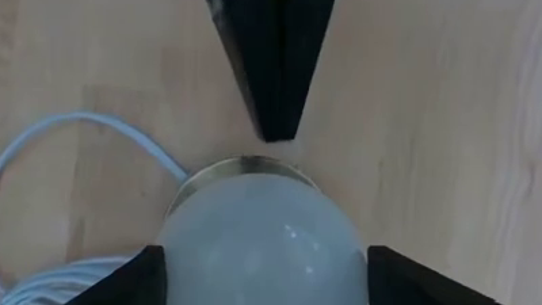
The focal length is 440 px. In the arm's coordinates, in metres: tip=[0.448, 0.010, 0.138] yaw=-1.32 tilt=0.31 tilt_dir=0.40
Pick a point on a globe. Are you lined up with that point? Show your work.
Globe: at (260, 294)
Going straight down, the gripper lands at: (268, 260)
Offset right in the image ≈ -0.001 m
Offset up in the image ≈ -0.006 m
Image right, in the arm's axes = (cos(yaw), sin(yaw)) = (cos(-1.32), sin(-1.32)) = (0.248, -0.969)
Image up, in the arm's axes = (-sin(yaw), cos(yaw)) = (0.969, 0.248)
Move = offset right * image right + offset up * image up = -0.001 * (0.248, -0.969) + (-0.006) * (0.969, 0.248) = (-0.006, -0.001) m
Goal = tip + move = (0.448, 0.010) + (-0.006, -0.001) = (0.442, 0.009) m
Distance to move = sqrt((-0.006)^2 + (-0.001)^2) = 0.006 m
Lined up (within 0.02 m)? 0.006 < 0.02, so yes
